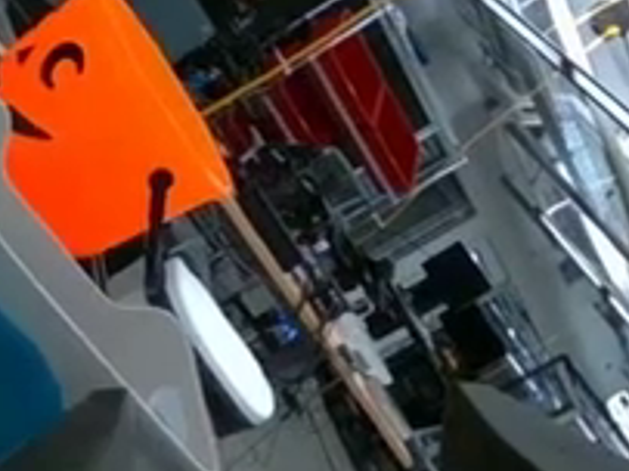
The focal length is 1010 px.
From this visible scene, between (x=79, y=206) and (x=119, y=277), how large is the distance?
0.138 meters

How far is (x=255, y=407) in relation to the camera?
84.07 inches

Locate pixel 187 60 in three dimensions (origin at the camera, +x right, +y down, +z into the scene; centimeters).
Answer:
(-30.6, -41.3, 236.7)

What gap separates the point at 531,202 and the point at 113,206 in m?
3.836

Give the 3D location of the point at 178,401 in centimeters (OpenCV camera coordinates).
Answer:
(-7.5, 9.0, 54.0)

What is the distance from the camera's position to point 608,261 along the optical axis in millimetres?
4409

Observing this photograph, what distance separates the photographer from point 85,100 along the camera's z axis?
1.970 feet

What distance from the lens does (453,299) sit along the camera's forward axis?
405.0 centimetres

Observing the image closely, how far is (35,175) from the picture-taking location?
1.999 feet

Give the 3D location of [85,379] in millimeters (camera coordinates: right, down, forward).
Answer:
(-93, 58, 396)

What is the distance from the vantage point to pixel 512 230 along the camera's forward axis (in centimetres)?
434.4

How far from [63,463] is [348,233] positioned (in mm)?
3095

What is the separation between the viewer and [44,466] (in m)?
0.081

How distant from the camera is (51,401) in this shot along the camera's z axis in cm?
38.1

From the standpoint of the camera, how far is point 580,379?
4489 millimetres

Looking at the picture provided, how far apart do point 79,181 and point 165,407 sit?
6.47 inches

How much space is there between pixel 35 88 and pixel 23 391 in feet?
0.919
